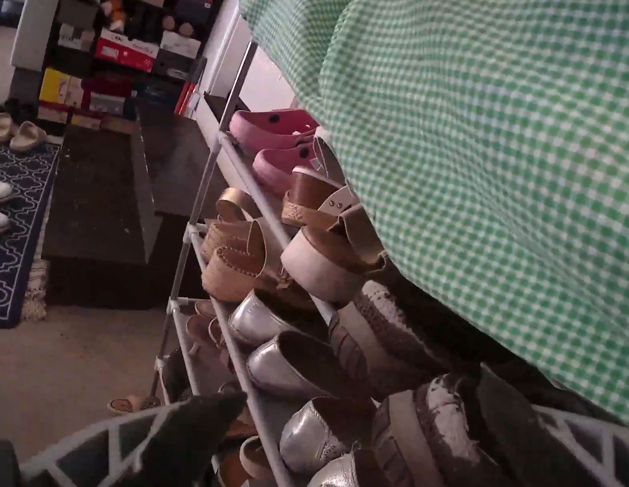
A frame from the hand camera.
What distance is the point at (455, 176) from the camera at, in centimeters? I'd say 21.3 centimeters.
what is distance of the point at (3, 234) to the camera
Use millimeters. The camera is 1208 millimeters from the point at (3, 234).
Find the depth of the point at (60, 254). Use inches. Around 40.8 inches.
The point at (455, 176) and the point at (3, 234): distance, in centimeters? Looks like 147.4 centimeters.
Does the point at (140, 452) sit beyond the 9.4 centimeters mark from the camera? no
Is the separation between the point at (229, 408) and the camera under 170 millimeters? yes
